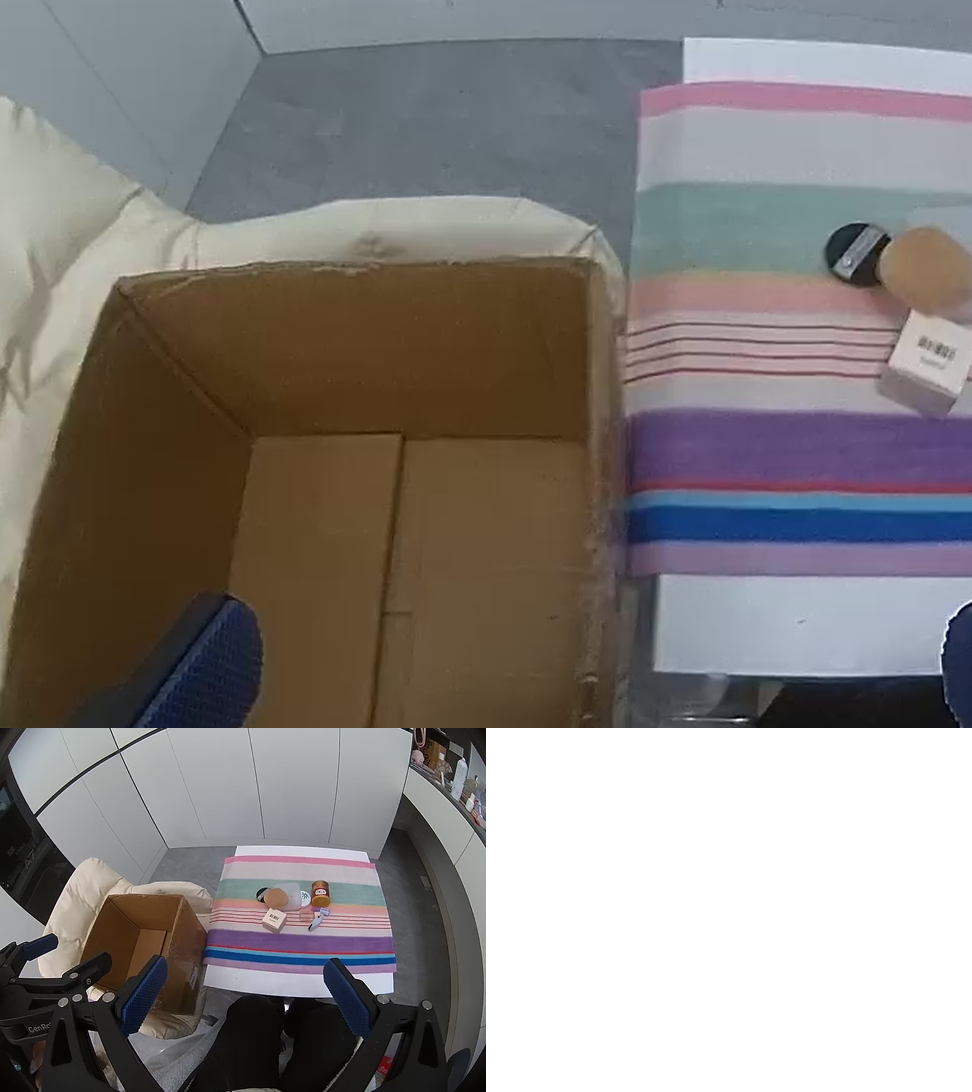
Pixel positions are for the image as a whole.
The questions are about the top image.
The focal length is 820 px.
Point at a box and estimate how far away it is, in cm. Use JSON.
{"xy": [928, 359], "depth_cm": 49.8}
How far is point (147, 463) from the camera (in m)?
0.47
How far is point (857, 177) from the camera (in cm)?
62.2
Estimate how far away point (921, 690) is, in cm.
46.2
